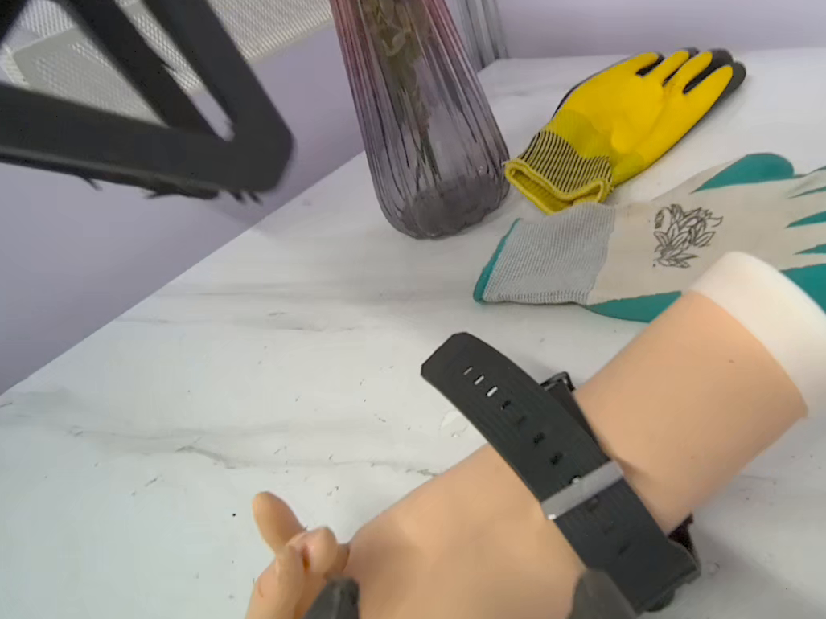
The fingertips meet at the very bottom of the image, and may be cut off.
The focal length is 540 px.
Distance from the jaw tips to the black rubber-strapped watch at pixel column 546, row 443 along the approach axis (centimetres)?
About 5.3 cm.
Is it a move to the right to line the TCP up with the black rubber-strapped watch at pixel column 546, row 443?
Yep.
